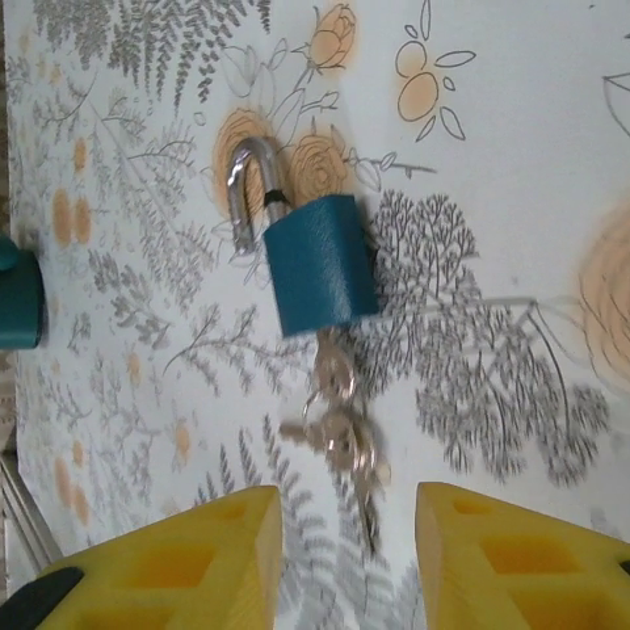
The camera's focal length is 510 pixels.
end effector line-up move for the metal shackle at (255, 147):
2.9 cm to the left; 5.0 cm up
fingertip-to-padlock at (316, 252) lateral offset:
0.8 cm to the left
the padlock at (316, 252) up/down offset (gripper frame):
2.8 cm up
